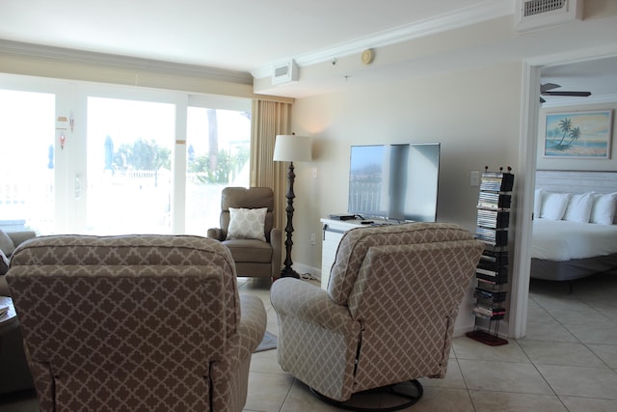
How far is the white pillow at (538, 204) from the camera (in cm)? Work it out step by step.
Endpoints: (539, 188), (537, 218)
Physical size ≈ 39.1 cm
Size in pixels = √((539 − 537)² + (218 − 188)²) = 30 px
Focal length ≈ 540 px
Depth = focal length × physical size / size in pixels = 540 × 39.1 / 30 = 703.8 cm
